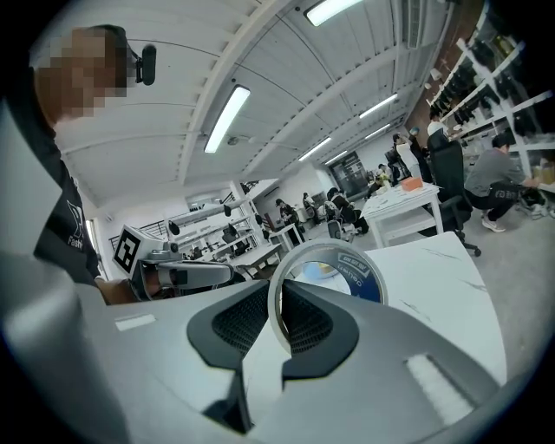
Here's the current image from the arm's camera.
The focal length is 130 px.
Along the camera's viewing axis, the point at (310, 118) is 270 cm out.
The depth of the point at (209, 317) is 5 cm.
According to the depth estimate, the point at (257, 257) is 195 cm from the camera.
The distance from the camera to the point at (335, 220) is 240 cm.
